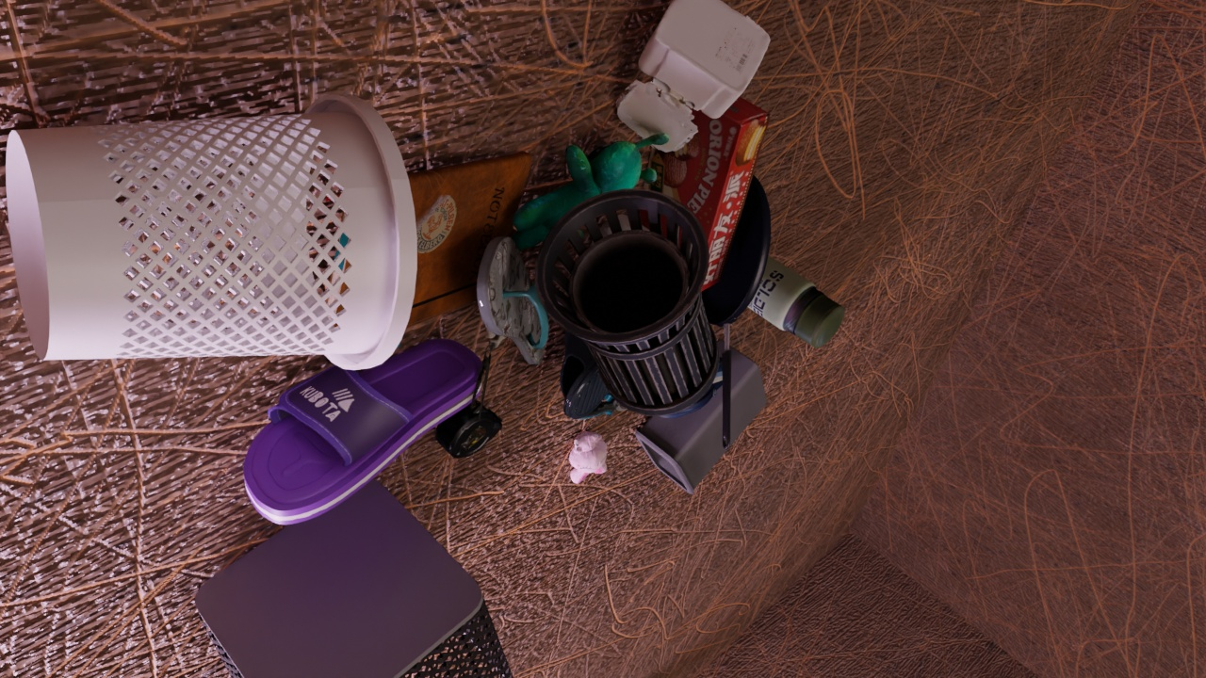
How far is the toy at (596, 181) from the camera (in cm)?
90.9
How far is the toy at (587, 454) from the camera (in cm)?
132.3
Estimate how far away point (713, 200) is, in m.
0.995
